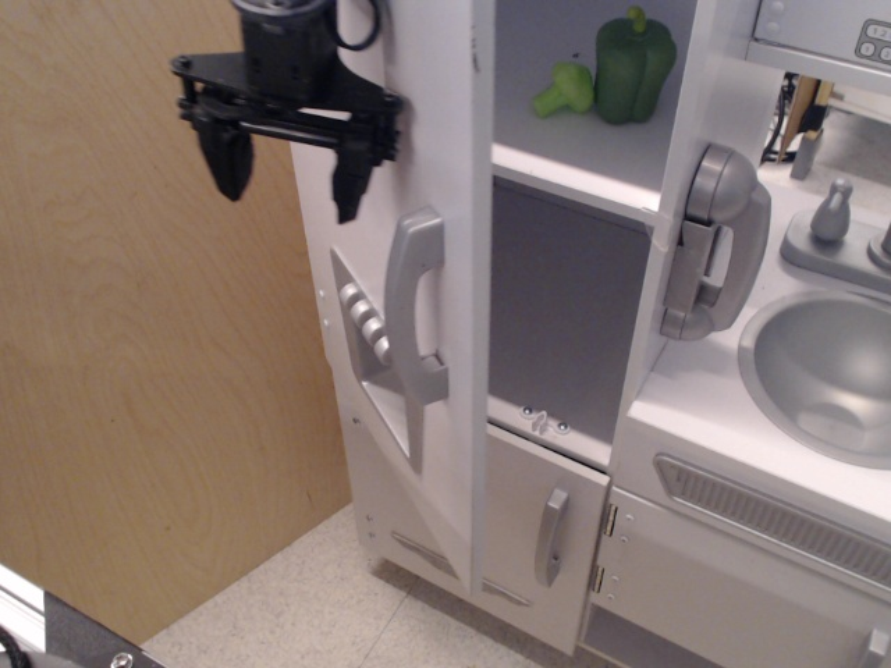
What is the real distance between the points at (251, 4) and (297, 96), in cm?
4.5
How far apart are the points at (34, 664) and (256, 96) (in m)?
0.23
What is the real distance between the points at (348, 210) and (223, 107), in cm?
7.3
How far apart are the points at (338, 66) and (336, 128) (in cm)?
2.8
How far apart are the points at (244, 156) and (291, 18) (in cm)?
10.2
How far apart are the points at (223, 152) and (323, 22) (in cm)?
7.7
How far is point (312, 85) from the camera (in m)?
0.36
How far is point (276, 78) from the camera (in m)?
0.35
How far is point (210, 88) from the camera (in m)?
0.38
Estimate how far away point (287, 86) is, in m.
0.36
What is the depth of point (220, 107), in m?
0.38
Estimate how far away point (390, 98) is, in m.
0.37
